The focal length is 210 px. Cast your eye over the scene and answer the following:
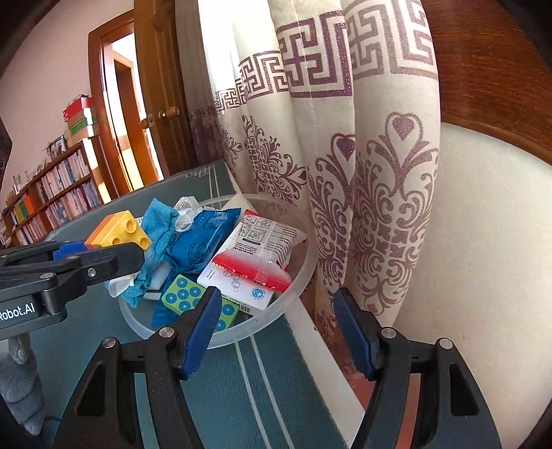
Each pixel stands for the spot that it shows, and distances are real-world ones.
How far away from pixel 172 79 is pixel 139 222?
967mm

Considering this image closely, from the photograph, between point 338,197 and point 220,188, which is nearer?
point 338,197

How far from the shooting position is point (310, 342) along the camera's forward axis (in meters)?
0.153

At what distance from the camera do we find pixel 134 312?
15.6cm

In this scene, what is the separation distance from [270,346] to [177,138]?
37.91 inches

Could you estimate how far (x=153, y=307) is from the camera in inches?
7.71

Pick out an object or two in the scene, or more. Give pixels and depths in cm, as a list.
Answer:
- green dotted block [186, 299]: 15.5 cm

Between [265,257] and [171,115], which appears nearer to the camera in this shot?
[265,257]

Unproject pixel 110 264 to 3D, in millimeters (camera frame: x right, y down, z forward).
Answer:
(-88, 16, 87)

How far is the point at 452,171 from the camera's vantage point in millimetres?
96

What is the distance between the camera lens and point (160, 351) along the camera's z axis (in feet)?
0.200

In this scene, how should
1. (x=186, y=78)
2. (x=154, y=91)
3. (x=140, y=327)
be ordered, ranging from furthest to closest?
1. (x=186, y=78)
2. (x=154, y=91)
3. (x=140, y=327)

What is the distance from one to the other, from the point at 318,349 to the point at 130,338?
0.614 ft

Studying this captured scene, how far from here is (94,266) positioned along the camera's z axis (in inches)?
3.06

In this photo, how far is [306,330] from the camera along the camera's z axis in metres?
0.163

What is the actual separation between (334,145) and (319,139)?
0.038 ft

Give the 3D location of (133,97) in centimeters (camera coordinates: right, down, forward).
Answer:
(-172.7, -164.9, 174.6)

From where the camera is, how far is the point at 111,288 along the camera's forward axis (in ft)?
0.402
